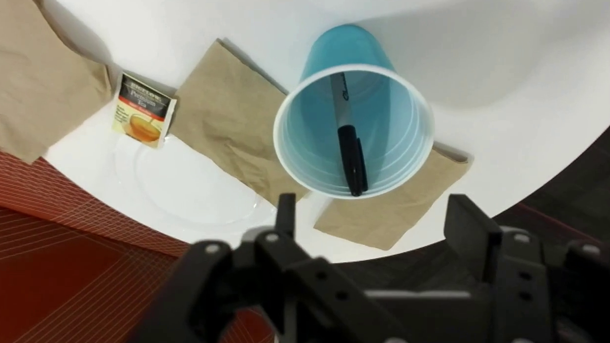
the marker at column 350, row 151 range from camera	25 centimeters.
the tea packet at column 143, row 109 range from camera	33 centimeters.
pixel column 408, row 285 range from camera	183 centimeters.
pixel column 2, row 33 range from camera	30 centimeters.
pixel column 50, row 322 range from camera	75 centimeters.
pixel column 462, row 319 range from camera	9 centimeters.
